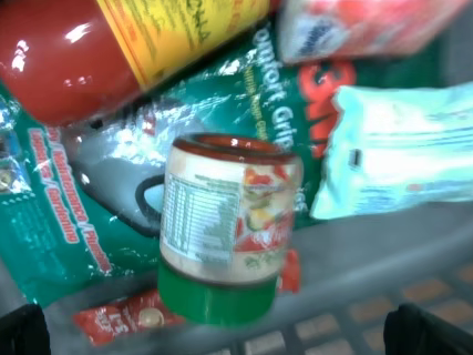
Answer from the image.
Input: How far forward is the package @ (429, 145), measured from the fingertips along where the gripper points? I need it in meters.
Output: 0.109 m.
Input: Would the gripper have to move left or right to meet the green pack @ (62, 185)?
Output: Left.
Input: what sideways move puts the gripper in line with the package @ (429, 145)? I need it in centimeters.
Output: 10.9 cm right.
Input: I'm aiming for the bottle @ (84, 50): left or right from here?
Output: Left.
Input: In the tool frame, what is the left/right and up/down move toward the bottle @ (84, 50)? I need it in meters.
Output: 0.056 m left; 0.061 m up.
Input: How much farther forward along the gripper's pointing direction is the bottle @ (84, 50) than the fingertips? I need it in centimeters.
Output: 8.8 cm.
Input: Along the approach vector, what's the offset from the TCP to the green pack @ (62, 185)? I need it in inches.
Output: 4.5 in.
